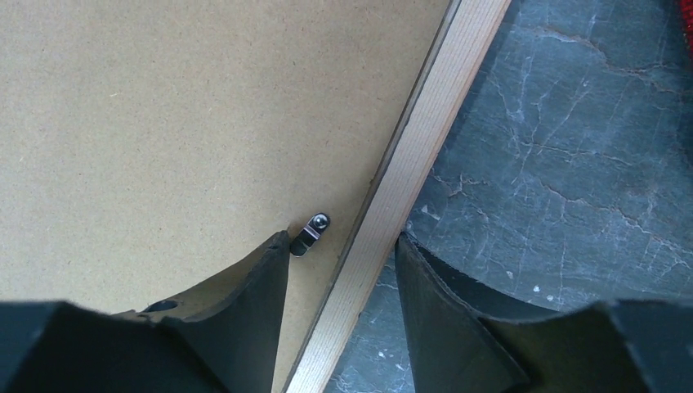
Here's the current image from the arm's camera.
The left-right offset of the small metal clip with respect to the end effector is 1.0 centimetres left.
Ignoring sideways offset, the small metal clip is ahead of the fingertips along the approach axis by 0.7 centimetres.
